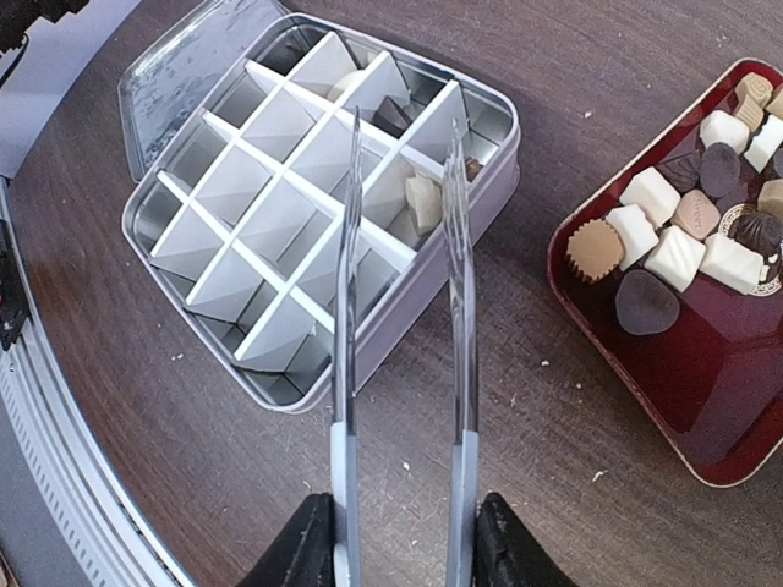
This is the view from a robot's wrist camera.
Q1. Ignoring the half of the frame that the part of the red tray at (705, 378) is missing from, which half remains to look at, right or left?
A1. Right

Q2. To get the white divided box at (251, 229) out of the picture by the shortest sideways route, do I slide it right or left?
A2. Left

